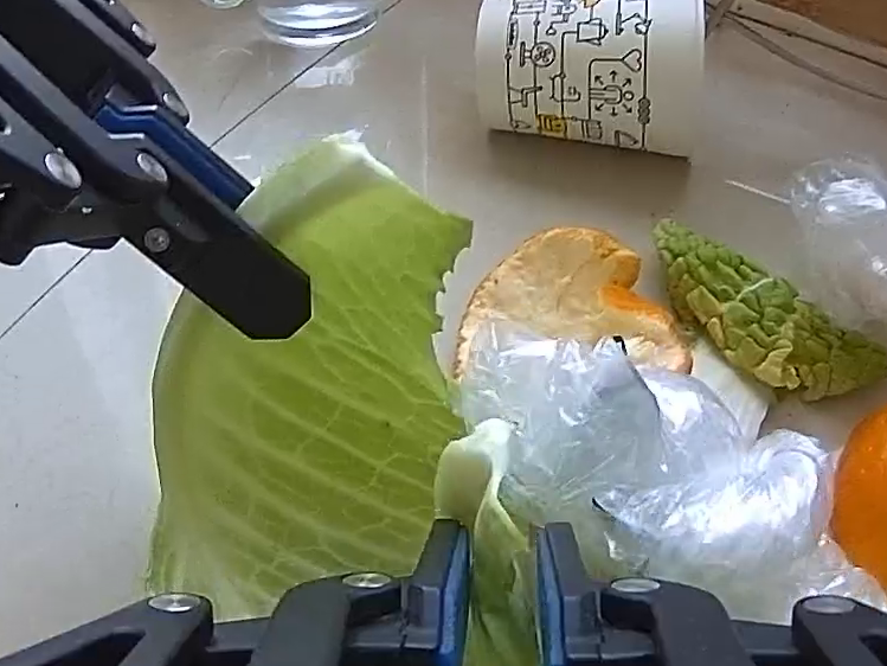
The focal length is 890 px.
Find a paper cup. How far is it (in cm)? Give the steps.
Position in the image: (584, 63)
Edge pixels: (476, 68), (702, 68)
Span in the image = 702 - 476 = 226 px
Actual span ≈ 8.2 cm
Depth = focal length * actual span / span in the image = 890 * 8.2 / 226 = 32.3 cm
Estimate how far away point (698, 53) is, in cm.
29.1
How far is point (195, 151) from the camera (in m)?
0.17
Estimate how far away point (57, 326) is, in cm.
26.5
